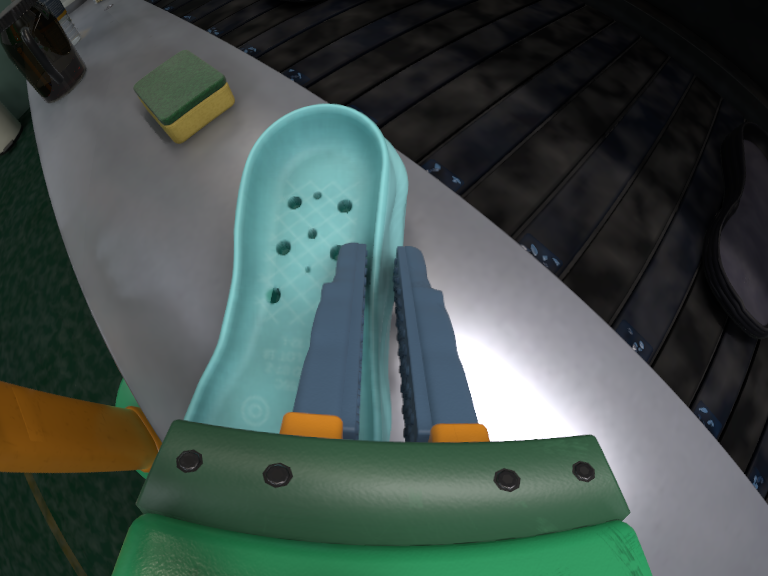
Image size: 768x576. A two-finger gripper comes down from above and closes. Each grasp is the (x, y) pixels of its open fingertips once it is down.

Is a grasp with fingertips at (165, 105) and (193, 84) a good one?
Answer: No

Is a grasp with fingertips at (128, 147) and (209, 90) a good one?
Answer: No

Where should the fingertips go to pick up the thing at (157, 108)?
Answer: [[147, 130], [227, 76]]

